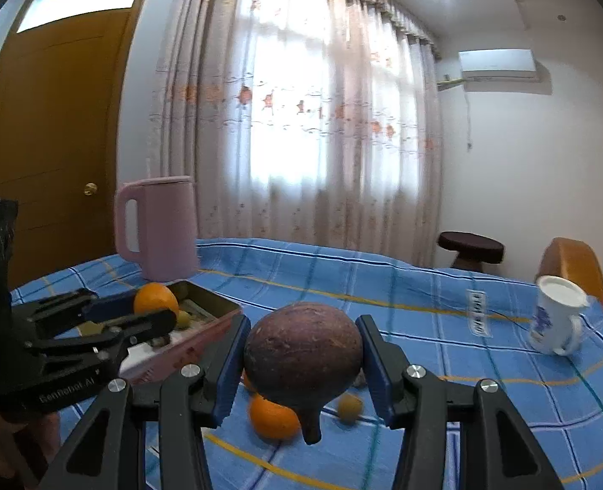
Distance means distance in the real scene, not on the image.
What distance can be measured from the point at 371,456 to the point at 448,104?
2.852 metres

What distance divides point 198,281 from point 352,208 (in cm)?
128.4

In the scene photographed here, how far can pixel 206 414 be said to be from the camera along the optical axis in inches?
2.35

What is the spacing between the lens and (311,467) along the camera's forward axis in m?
0.146

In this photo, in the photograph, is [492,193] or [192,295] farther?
[492,193]

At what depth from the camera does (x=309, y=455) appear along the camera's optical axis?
15.8 cm

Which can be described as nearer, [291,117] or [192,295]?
[192,295]

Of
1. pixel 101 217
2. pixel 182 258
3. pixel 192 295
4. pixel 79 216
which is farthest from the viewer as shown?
pixel 101 217

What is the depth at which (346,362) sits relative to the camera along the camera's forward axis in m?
0.085

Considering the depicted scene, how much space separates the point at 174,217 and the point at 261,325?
1.522 feet

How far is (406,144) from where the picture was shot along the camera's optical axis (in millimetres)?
1915

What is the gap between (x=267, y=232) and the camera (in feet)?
4.474

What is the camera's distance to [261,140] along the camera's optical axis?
1.208m

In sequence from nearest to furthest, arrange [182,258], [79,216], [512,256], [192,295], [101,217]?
[192,295], [182,258], [79,216], [101,217], [512,256]

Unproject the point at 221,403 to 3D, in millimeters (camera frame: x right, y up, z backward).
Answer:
(-25, -49, -67)

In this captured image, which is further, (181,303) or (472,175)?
(472,175)

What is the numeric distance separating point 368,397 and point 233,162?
1152mm

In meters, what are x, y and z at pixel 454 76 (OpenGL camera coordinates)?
(1.544, 1.726, -1.865)

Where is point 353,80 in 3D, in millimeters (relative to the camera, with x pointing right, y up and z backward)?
(330, 1051, -1392)

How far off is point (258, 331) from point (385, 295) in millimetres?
367

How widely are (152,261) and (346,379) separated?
1.674 feet

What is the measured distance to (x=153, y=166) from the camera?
0.904 meters

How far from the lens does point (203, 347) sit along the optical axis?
0.845ft
